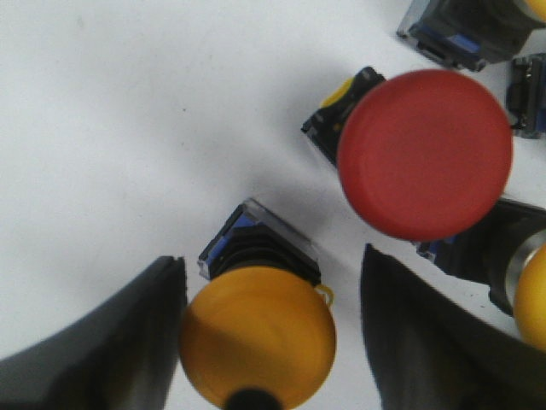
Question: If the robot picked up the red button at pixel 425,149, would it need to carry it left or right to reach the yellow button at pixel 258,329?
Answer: Left.

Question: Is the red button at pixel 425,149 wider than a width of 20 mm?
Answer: Yes.

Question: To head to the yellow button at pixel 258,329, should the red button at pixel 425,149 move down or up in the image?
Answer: Down.

